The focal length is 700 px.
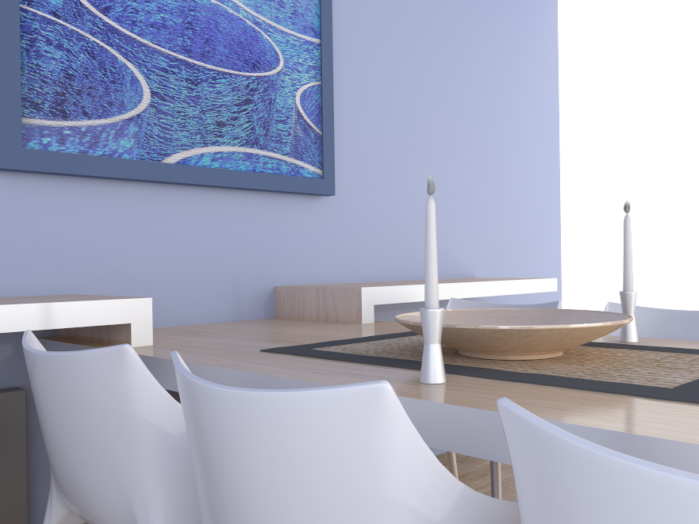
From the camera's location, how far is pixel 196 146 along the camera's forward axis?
2360 millimetres

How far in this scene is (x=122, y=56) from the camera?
218cm

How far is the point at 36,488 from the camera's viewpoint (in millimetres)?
2048

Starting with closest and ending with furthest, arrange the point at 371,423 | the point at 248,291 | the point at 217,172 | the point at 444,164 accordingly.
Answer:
the point at 371,423
the point at 217,172
the point at 248,291
the point at 444,164

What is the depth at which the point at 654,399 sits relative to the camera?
39.2 inches

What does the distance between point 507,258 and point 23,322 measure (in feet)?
8.93

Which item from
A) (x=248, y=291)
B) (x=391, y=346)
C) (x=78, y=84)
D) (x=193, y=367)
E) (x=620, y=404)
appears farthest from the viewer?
(x=248, y=291)

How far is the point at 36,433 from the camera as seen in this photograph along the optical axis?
2.05 meters

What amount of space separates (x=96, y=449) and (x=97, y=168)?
1.13 m

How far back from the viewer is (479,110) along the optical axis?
3628mm

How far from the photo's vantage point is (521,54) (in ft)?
12.8

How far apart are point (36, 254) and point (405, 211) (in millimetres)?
1652

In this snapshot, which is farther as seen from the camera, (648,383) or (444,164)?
(444,164)

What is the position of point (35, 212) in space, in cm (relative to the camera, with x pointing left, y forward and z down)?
(91, 206, -14)

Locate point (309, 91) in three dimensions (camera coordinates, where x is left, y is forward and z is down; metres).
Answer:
(0.15, 2.72, -0.66)

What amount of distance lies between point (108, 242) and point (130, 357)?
1147mm

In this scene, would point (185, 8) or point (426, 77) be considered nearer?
point (185, 8)

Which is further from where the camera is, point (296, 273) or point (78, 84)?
point (296, 273)

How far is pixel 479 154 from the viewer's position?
362 centimetres

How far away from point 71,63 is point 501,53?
242 centimetres

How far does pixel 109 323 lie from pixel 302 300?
929 millimetres

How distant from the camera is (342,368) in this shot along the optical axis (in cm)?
135

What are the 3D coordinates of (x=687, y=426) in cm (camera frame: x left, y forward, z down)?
(-40, 83, 20)
